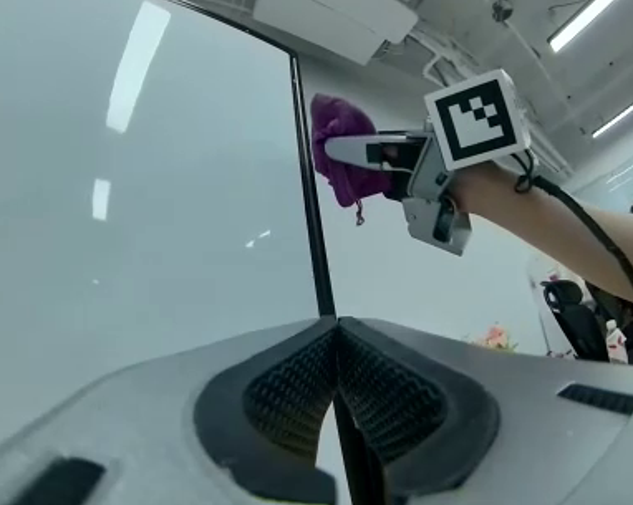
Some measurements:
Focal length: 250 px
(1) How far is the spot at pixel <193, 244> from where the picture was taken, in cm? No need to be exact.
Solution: 20 cm
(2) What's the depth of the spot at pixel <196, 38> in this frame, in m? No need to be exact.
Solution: 0.26 m
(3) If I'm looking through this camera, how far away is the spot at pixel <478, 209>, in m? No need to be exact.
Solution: 0.21 m
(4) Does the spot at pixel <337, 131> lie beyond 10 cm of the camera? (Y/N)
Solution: Y
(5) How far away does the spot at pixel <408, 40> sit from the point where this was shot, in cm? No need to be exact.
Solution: 145 cm
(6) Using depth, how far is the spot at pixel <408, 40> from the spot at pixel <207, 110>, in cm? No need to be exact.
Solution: 211 cm
